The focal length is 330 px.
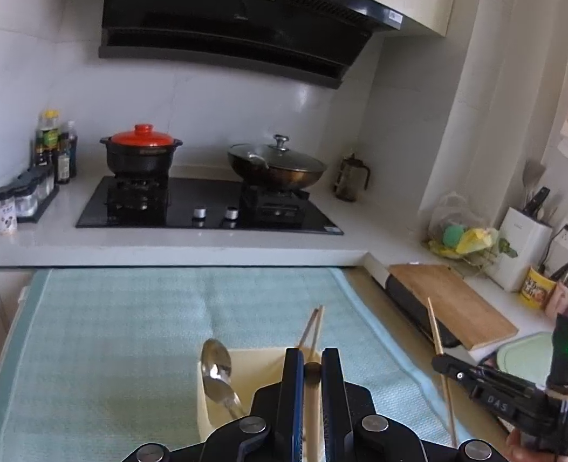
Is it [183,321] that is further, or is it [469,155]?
[469,155]

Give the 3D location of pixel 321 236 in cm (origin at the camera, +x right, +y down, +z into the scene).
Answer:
(10.6, 1.6, 95.4)

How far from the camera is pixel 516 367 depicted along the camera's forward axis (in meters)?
0.518

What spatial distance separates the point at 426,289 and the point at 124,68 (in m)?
1.203

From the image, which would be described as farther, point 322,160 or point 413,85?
point 322,160

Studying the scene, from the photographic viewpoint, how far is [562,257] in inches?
31.85

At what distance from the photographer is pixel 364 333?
0.679 meters

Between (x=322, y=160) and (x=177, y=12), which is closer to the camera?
(x=177, y=12)

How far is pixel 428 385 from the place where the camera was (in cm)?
54.8

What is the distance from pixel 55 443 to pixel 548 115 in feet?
4.899

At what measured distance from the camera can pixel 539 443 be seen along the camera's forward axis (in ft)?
0.561

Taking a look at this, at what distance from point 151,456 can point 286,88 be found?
1.322 meters

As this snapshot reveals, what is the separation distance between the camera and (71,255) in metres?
0.650

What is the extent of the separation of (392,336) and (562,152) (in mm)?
854

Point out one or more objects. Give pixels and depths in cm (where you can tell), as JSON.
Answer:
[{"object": "teal mat", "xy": [107, 338], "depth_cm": 51.2}, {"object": "chopstick", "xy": [313, 456]}]

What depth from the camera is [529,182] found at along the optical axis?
0.911m

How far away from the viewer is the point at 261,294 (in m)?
0.736

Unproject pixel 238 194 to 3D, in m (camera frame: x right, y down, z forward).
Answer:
(-0.156, -0.127, 1.139)
